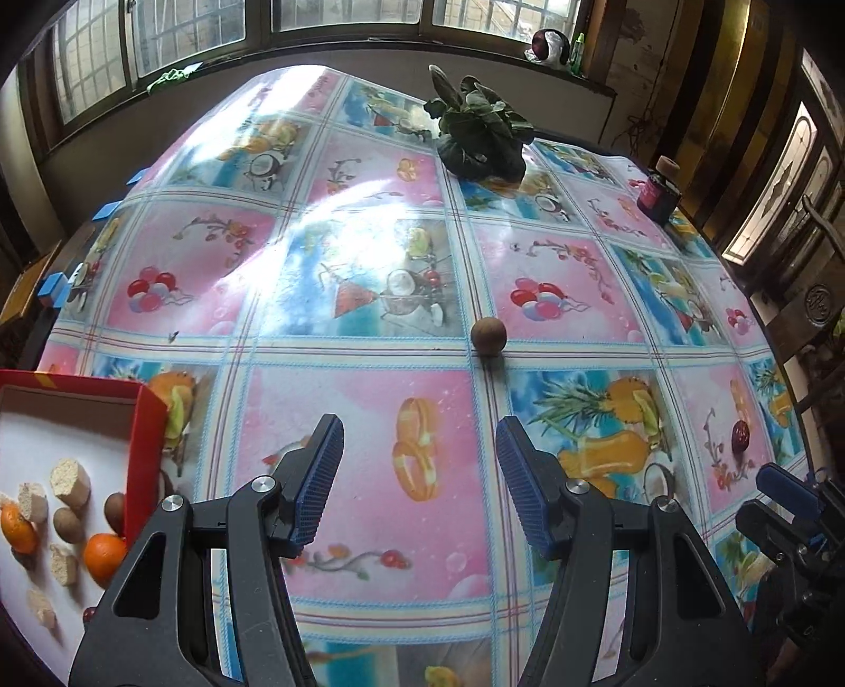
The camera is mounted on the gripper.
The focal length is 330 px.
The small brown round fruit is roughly 2 cm across.
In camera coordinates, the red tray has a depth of 12 cm.
